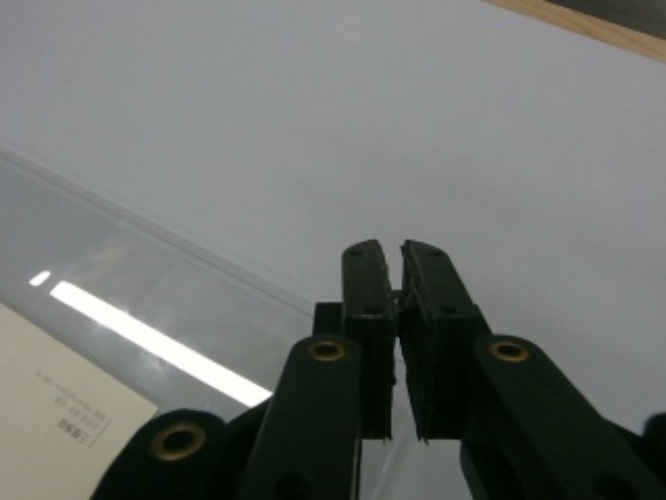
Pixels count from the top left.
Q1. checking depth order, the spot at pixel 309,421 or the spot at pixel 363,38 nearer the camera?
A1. The spot at pixel 309,421.

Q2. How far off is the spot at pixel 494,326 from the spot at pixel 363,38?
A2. Approximately 17.9 cm.

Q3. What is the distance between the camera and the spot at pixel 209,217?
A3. Approximately 18.7 cm.

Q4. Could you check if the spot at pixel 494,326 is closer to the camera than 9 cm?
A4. Nope.

